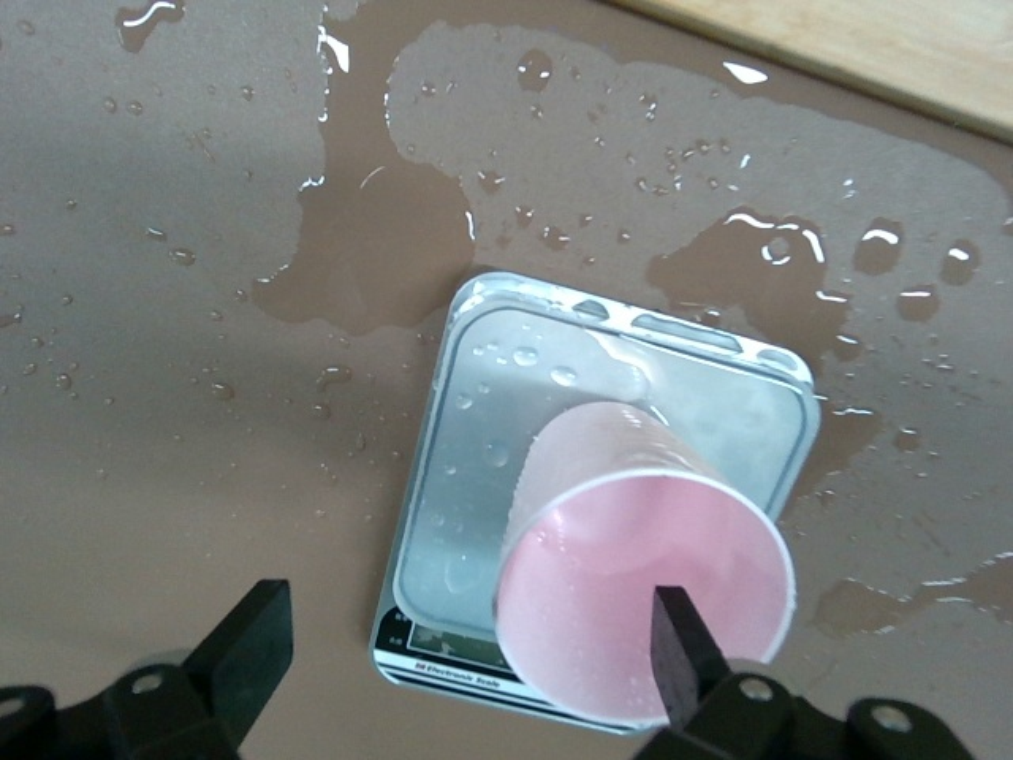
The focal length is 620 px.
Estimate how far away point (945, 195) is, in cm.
23.8
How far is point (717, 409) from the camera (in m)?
0.225
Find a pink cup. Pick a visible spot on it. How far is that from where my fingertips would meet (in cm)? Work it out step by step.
Where the fingertips would meet: pixel (473, 619), depth ≈ 16.4 cm
Pink cup: pixel (640, 561), depth ≈ 21.7 cm
Ahead = object depth - fingertip depth = 21.7 - 16.4 = 5.3 cm
Right of the fingertips ≈ 5.6 cm
Down from the fingertips ≈ -0.1 cm
Straight-line distance = √(ahead² + right² + down²) = √(5.3² + 5.6² + (-0.1)²) = 7.7 cm
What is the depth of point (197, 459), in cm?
28.2
